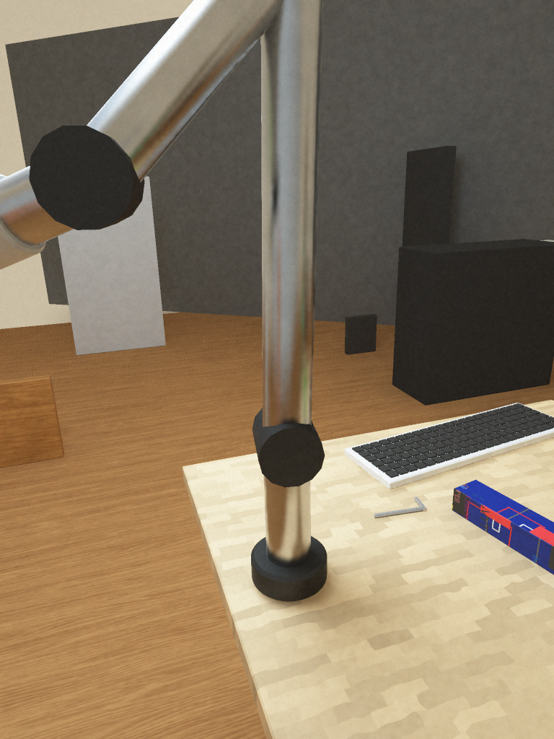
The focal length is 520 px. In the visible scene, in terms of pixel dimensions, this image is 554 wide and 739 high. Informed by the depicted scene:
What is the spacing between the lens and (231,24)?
1.302 feet

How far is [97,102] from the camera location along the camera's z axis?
4.781 metres

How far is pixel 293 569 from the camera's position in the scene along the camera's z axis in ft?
1.959

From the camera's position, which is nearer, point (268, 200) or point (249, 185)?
point (268, 200)

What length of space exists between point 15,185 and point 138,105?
0.109 metres

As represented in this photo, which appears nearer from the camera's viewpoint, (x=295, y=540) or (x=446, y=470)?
(x=295, y=540)

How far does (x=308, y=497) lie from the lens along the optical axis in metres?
0.587

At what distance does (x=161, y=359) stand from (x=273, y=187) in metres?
3.341

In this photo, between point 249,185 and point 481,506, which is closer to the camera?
point 481,506

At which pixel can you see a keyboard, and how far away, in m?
(451, 444), 0.918 m

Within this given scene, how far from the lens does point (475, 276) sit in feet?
8.688

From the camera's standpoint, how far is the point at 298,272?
0.493m

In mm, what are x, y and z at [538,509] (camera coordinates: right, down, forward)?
(382, 204, 756)

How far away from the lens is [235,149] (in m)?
4.466

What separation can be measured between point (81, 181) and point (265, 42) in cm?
20.9

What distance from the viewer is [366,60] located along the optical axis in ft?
12.820

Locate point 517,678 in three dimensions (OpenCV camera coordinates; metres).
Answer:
(0.231, 0.297, 0.497)

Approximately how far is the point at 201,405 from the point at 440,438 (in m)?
2.069
